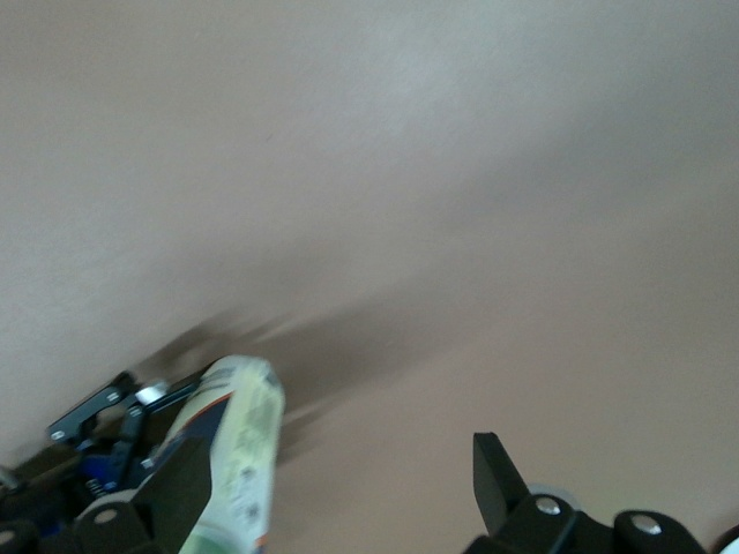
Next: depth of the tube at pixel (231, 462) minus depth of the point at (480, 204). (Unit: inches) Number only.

-5.0

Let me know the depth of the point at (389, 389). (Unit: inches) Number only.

16.6

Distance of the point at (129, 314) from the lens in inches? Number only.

14.7

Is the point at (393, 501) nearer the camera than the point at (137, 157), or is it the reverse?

point at (137, 157)

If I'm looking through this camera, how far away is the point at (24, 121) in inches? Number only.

13.0

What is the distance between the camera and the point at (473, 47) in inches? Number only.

14.2

